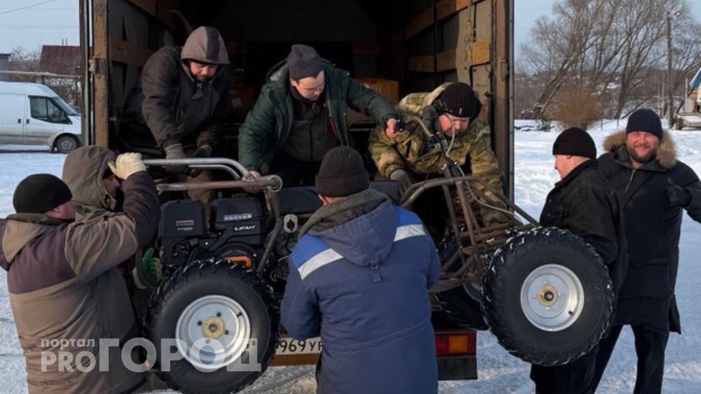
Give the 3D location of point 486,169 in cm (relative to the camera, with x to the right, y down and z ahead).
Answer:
(74, -15, 421)

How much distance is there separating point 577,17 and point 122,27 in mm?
50953

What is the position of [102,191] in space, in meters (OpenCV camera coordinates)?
(-1.00, -0.02, 3.15)

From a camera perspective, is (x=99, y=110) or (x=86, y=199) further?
(x=99, y=110)

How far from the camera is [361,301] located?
8.41ft

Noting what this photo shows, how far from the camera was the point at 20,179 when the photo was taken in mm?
14961

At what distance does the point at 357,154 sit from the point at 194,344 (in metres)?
1.08

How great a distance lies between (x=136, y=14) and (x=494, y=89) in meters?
2.39

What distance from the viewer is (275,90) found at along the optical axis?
4199 mm

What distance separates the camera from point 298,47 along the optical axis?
4.07 m

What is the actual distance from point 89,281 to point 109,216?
0.33m

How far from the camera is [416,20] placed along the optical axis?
6512 millimetres

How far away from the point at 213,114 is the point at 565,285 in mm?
2372

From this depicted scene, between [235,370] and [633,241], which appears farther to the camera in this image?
[633,241]

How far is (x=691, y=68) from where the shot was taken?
53.5m

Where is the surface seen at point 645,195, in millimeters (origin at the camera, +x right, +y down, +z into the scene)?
(1609, -10, 4238)

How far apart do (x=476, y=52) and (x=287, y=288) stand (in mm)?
2564

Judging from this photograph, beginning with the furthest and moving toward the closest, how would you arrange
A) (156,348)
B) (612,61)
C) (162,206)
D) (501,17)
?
(612,61) → (501,17) → (162,206) → (156,348)

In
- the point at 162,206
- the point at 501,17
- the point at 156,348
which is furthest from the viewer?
the point at 501,17

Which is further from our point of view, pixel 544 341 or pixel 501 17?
pixel 501 17

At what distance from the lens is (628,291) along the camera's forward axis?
13.8 ft

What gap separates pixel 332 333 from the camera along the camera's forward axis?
264 centimetres

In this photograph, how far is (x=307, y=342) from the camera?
3.78m
